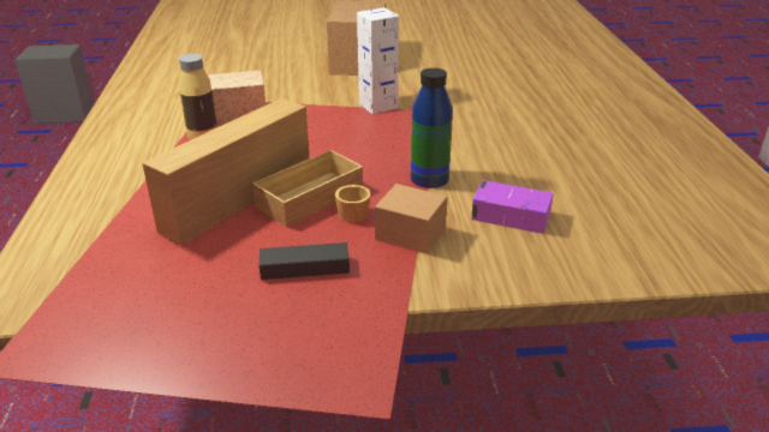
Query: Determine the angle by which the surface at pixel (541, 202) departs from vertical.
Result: Approximately 90°.
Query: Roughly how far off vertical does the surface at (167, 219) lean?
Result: Approximately 0°.
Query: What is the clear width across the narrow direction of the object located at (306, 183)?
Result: Approximately 2 inches.
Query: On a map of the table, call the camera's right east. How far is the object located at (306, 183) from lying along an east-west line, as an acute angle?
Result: Approximately 44°.
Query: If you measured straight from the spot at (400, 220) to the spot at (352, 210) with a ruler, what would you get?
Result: Approximately 3 inches.
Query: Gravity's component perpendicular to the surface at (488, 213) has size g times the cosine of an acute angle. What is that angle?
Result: Approximately 90°.
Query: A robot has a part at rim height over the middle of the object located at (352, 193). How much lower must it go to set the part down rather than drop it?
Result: Approximately 1 inch.
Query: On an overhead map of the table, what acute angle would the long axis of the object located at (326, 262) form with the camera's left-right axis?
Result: Approximately 7°.
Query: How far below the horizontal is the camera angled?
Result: Approximately 33°.
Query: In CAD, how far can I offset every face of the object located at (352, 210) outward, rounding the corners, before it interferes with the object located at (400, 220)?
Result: Approximately 1 inch.
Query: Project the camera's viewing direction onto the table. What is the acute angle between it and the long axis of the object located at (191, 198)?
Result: Approximately 37°.
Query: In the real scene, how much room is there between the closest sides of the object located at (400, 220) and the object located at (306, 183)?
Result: Approximately 3 inches.
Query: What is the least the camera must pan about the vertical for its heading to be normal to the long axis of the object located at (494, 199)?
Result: Approximately 21°.
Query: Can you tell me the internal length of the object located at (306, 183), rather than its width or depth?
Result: Approximately 5 inches.
